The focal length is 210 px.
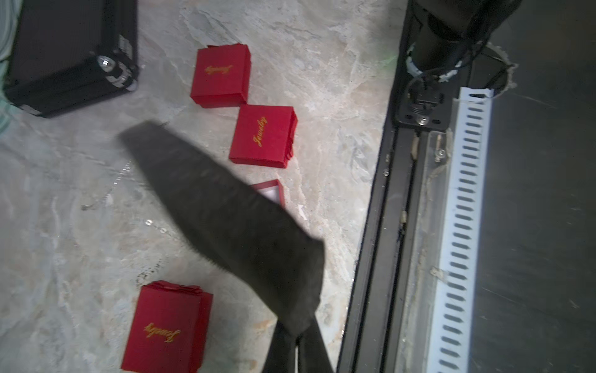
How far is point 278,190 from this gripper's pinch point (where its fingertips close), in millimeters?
203

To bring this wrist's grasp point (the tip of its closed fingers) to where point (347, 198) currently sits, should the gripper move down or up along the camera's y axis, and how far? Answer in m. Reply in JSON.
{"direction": "up", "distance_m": 0.040}

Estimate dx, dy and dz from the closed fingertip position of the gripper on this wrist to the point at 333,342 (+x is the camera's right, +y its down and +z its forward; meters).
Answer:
(0.047, 0.119, 0.154)

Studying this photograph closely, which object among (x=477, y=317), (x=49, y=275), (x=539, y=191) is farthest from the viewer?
(x=49, y=275)

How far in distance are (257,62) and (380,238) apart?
333 millimetres

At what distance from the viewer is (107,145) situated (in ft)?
1.210

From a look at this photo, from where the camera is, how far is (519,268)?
9.35 inches

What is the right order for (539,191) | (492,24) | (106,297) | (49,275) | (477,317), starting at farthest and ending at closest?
1. (49,275)
2. (106,297)
3. (539,191)
4. (477,317)
5. (492,24)

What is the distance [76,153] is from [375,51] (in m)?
0.543

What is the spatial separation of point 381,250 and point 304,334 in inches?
8.65

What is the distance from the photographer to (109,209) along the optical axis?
1.107ft

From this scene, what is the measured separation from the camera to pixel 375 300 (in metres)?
0.251

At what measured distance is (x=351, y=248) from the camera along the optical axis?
10.66 inches

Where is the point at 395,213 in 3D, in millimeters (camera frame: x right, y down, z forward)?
(132, 28, 271)

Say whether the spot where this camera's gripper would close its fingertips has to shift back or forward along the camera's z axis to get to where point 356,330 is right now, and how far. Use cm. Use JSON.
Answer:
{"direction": "forward", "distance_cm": 15.4}

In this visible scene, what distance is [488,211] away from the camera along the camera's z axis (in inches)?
10.06

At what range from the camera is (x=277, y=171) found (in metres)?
0.311

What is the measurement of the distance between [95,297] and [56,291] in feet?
0.234

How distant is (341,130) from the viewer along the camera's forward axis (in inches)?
12.29

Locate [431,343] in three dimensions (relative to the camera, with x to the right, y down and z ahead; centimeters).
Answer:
(15.3, 16.0, 23.2)

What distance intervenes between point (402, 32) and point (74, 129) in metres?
0.603

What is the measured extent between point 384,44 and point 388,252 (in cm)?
30.3

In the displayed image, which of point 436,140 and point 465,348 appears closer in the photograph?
point 465,348

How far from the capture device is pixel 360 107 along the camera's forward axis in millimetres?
317

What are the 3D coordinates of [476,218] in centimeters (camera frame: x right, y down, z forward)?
(22.4, 3.2, 25.5)

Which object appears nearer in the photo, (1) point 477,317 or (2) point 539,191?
(1) point 477,317

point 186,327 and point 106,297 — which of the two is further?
point 106,297
